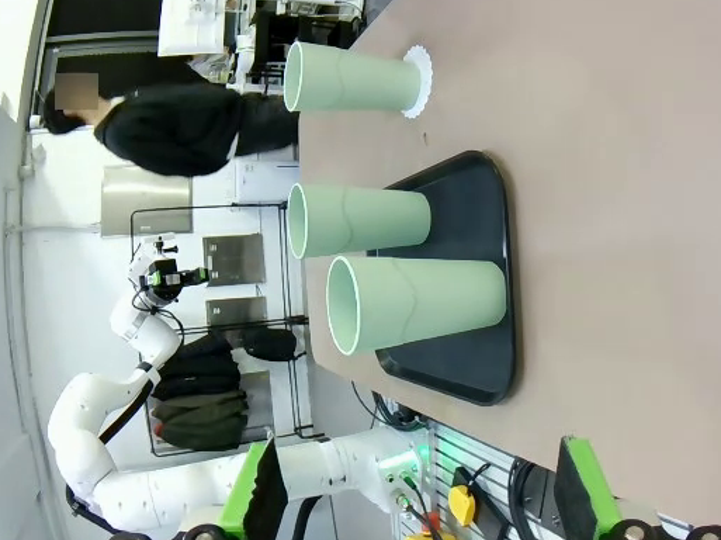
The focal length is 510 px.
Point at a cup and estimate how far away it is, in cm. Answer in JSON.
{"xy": [385, 301], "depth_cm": 41.6}
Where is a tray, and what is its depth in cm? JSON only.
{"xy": [470, 364], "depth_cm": 55.6}
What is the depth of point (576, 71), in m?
0.371
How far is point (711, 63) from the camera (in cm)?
26.0
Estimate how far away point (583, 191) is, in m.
0.384
